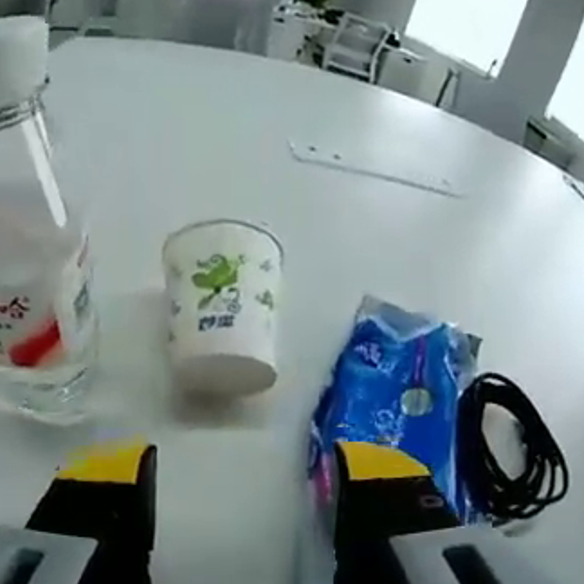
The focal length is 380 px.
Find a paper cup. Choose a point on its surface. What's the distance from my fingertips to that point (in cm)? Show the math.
Where the fingertips would meet: at (235, 427), depth ≈ 12.4 cm
Paper cup: at (222, 264), depth ≈ 18.9 cm
Forward = object depth − fingertip depth = 18.9 − 12.4 = 6.5 cm
Right of the fingertips ≈ -0.8 cm
Down from the fingertips ≈ -5.9 cm
Straight-line distance = √(forward² + right² + down²) = √(6.5² + (-0.8)² + (-5.9)²) = 8.8 cm
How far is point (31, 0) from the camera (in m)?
1.755
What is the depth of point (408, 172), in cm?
49.7
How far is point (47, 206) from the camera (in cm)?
9.3
